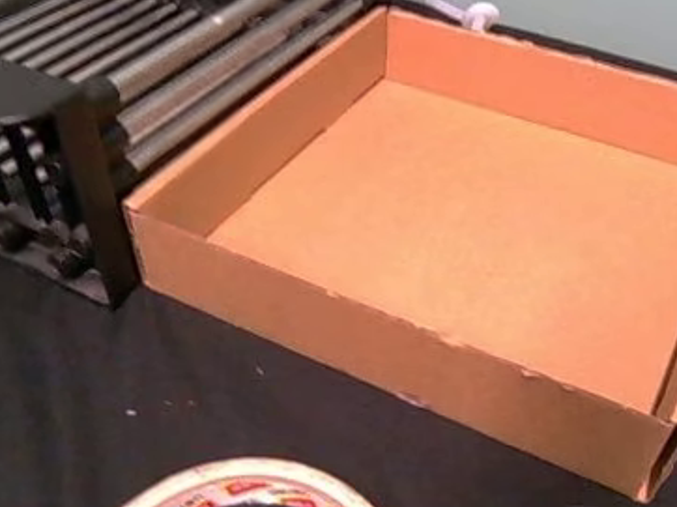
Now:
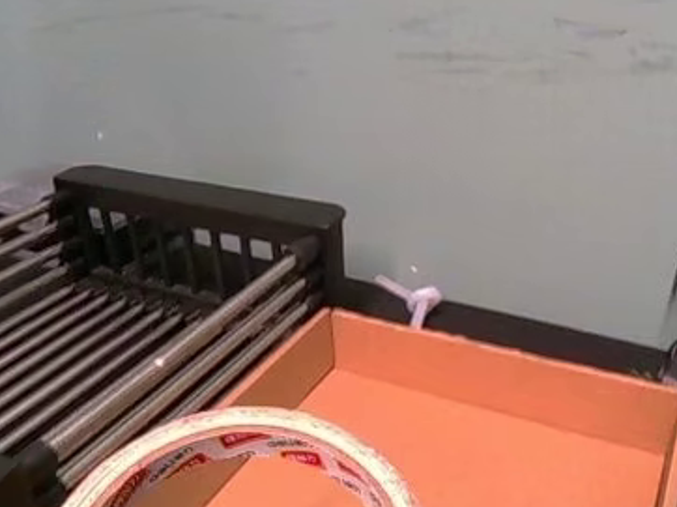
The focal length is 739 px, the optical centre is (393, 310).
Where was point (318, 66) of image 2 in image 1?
out of view
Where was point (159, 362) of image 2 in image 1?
[218, 20]
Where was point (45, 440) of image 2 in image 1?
[106, 77]
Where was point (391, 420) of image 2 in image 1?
[446, 129]
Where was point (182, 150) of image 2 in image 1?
out of view
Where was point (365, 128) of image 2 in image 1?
out of view
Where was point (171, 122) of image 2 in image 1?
out of view
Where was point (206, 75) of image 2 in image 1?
out of view
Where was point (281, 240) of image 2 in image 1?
out of view
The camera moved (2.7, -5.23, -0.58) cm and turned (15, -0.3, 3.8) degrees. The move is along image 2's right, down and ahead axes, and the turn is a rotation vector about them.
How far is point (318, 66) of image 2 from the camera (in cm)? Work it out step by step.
Match in image 1: out of view, so can't triangulate
Depth by eye ≈ 48.5 cm
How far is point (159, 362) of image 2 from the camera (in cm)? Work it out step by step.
Match in image 1: (218, 20)
Lens distortion: small
Corrected for the turn = (218, 20) rotated by (-15, 0.3, -3.8) degrees = (221, 238)
Parallax in y = 238 − 362 = -124 px
Pixels from centre = 238 − 310 = -72 px
Depth = (focal length × move down − pixels from centre × move ahead) ÷ parallax = (739 × (-5.23) − (-72) × (-0.58)) ÷ (-124) = (-3864.97 − 41.76) ÷ (-124) = -3906.73 ÷ (-124) = 31.5 cm
